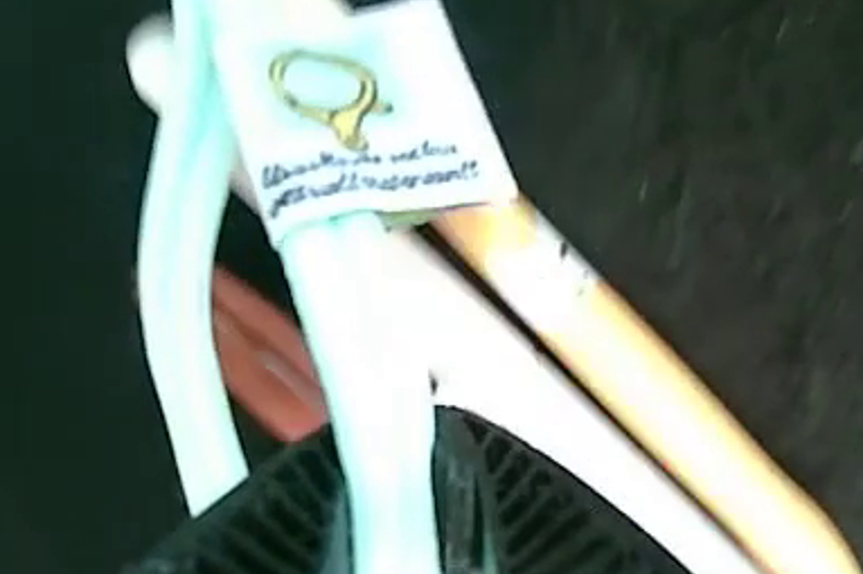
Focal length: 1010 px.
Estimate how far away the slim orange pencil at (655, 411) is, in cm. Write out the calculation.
Physical size ≈ 1.4 cm
Edge pixels: (631, 435), (694, 374)
Size in the image = sqrt((694 - 631)^2 + (435 - 374)^2) = 88 px
Depth = focal length * physical size / size in the image = 1010 * 1.4 / 88 = 16.1 cm
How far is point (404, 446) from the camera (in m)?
0.123
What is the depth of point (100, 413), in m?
0.164
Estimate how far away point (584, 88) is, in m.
0.155
